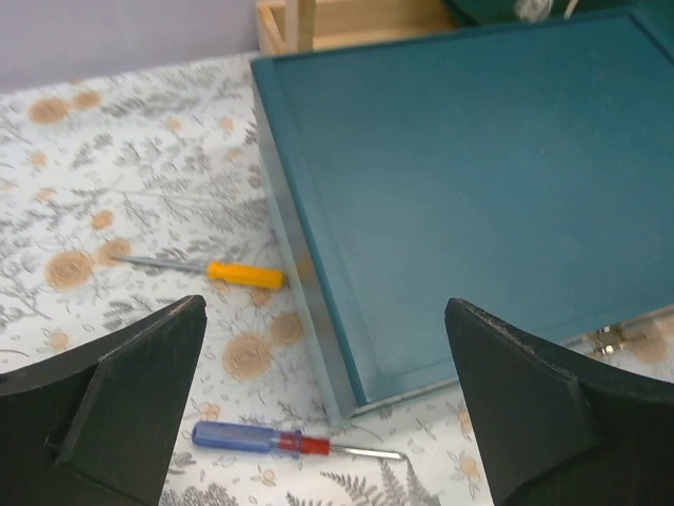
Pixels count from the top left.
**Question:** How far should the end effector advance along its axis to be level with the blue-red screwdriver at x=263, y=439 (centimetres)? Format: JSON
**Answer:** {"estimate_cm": 1.0}

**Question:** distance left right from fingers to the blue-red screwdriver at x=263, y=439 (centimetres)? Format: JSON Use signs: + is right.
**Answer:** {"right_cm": -4.7}

